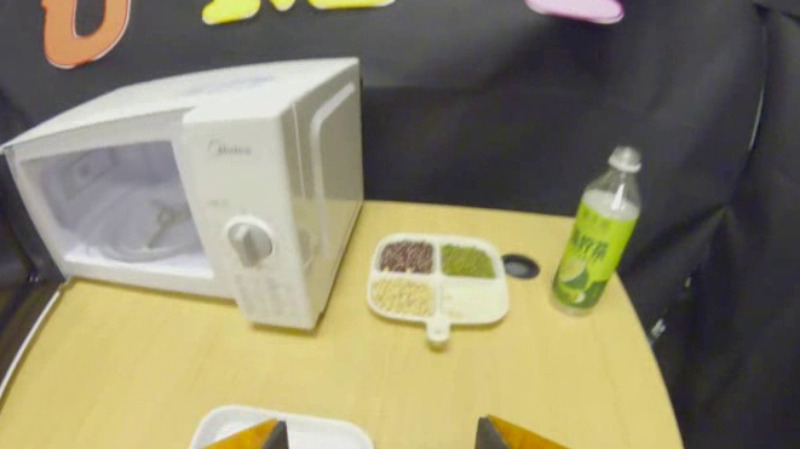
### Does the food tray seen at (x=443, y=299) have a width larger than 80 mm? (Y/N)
Y

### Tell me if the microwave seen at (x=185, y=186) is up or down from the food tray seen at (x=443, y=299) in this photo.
up

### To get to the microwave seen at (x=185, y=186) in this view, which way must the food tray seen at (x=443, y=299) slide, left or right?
left

